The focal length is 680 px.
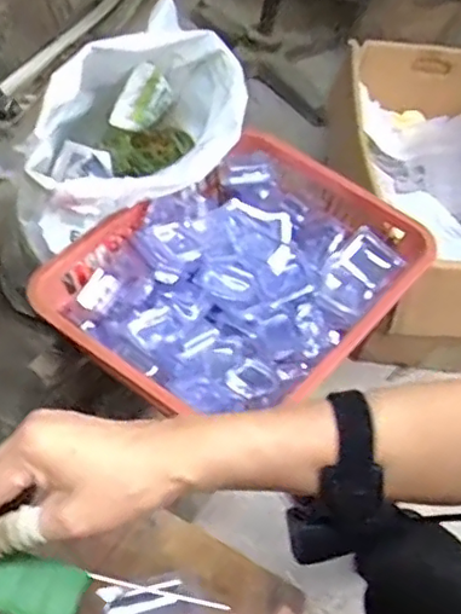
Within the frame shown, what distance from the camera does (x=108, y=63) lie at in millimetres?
1073

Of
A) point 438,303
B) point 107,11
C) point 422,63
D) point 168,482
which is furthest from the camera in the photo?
point 107,11

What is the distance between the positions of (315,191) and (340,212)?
5.6 centimetres

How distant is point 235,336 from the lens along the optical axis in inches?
39.80

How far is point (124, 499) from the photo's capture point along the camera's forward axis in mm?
345

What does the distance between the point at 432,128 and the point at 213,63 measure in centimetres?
83.4

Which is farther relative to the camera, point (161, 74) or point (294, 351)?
point (161, 74)

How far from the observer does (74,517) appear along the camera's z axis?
1.110ft

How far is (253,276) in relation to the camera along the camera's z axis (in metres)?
1.02

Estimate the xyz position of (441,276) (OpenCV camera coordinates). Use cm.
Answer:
(34.1, -4.9, 114.3)

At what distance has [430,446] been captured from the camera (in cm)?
37.8

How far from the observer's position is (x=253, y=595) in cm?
57.4

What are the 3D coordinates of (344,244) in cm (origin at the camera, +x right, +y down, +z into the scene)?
(17.3, -9.5, 106.7)

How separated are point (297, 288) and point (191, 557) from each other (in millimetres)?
533

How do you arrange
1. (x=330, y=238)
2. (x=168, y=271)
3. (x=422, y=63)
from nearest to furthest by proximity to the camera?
(x=168, y=271), (x=330, y=238), (x=422, y=63)

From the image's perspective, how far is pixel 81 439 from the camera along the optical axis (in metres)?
0.35

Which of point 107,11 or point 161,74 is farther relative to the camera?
point 107,11

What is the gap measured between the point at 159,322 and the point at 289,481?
2.006 ft

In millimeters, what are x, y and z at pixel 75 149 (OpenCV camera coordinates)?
(-247, -252, 1082)

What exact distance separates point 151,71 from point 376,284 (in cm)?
49.5

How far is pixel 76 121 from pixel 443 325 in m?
0.71

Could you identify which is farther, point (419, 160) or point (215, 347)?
point (419, 160)

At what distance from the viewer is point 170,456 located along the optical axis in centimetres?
35.8
